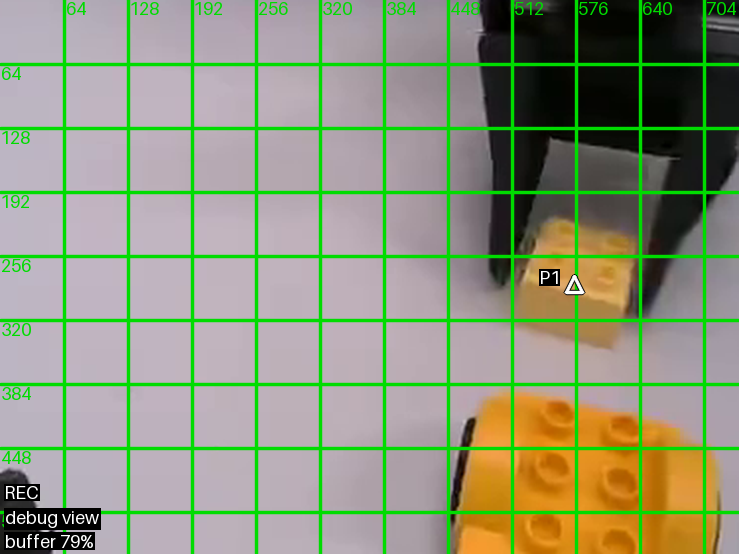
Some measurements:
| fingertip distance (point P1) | 149 mm |
